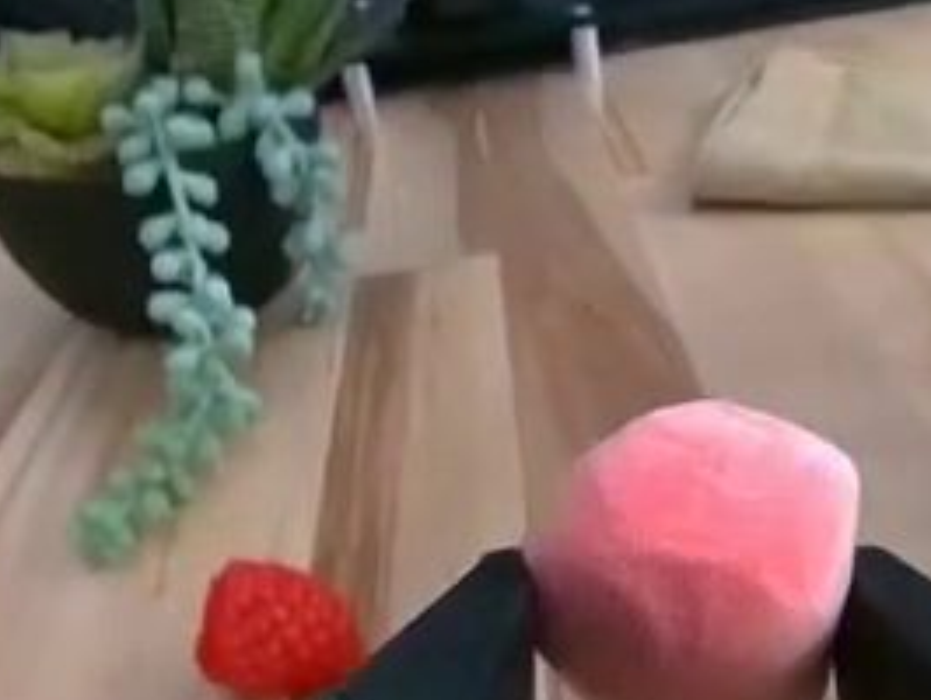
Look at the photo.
Would turning the camera left reduce the error in centring the red strawberry at x=278, y=631?
Answer: Yes.
Would lifting the red strawberry at x=278, y=631 straight up in the picture leave it on the left side of the image?
Answer: Yes.
